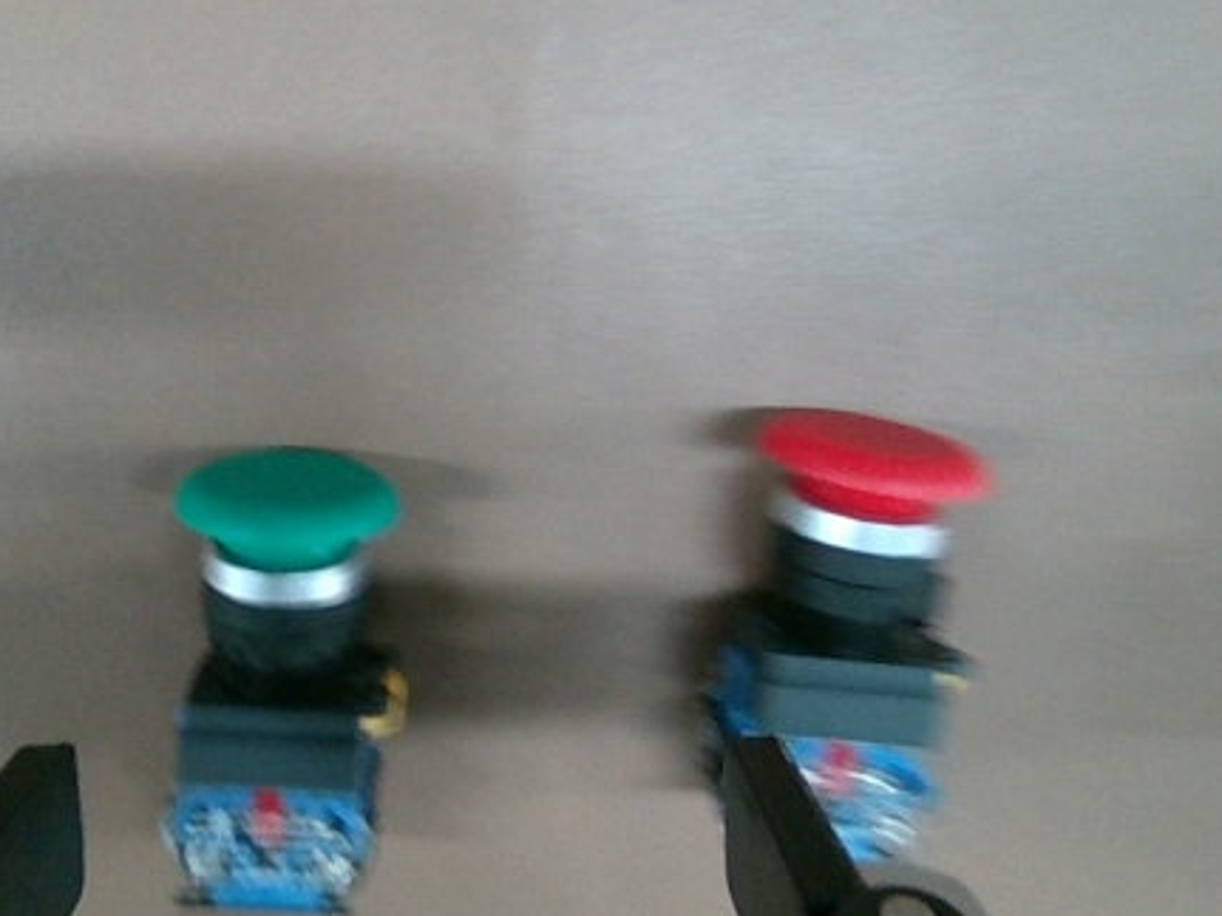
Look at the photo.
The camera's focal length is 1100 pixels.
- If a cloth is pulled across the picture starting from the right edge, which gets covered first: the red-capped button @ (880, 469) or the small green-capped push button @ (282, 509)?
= the red-capped button
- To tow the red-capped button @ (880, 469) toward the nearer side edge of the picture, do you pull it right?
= yes
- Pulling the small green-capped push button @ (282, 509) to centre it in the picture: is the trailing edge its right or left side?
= left
